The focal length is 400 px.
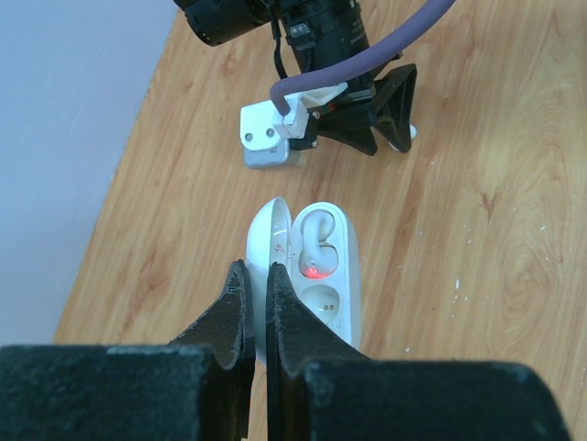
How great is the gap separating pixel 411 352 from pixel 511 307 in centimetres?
8.7

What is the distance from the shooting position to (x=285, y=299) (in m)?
0.10

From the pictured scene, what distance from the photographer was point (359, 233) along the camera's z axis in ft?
1.30

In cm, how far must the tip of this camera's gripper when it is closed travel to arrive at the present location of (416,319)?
24.5

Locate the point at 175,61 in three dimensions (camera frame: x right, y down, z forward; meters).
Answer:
(-0.182, -0.244, 0.597)

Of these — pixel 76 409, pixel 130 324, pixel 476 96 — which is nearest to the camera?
pixel 76 409

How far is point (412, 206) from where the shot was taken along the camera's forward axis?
0.38 m

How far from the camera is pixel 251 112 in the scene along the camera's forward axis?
0.27 meters

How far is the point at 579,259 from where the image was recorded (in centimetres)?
31.6

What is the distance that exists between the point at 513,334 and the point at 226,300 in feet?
0.97

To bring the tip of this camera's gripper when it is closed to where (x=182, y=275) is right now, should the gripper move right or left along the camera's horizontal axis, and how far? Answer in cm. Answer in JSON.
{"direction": "left", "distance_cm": 12.3}

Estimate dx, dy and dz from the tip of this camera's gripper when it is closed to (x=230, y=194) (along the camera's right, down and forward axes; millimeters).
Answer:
(-65, -51, 330)

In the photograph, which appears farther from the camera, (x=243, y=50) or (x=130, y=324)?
(x=243, y=50)

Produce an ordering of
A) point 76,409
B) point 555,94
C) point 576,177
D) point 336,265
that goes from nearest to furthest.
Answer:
point 76,409 → point 336,265 → point 576,177 → point 555,94

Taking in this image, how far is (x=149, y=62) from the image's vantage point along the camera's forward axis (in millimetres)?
603

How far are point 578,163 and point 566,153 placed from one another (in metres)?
0.01

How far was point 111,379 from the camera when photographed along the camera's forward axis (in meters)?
0.03

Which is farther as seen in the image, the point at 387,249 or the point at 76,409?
the point at 387,249

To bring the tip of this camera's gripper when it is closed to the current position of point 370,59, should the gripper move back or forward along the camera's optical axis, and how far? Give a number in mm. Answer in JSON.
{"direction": "forward", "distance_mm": 98}

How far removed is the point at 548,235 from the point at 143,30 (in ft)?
1.91

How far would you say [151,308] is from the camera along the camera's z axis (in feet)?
1.58

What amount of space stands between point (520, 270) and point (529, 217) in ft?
0.15

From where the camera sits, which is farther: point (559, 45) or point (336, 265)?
point (559, 45)

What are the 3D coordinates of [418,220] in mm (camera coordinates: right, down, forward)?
(115, 0, 375)

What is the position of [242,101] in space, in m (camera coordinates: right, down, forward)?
(-0.067, -0.154, 0.513)

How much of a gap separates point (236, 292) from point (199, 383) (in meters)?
0.08

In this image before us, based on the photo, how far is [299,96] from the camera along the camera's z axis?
255 millimetres
